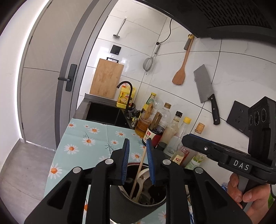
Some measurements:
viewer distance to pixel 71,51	74.6 centimetres
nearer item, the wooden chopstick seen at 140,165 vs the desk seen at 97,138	the wooden chopstick
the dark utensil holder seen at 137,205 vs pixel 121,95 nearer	the dark utensil holder seen at 137,205
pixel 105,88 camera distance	98.1 centimetres
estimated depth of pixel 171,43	69.9 centimetres
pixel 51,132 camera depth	98.5 centimetres
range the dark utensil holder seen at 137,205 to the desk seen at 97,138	41.7 centimetres
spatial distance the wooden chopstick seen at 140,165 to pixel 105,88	92.5 centimetres
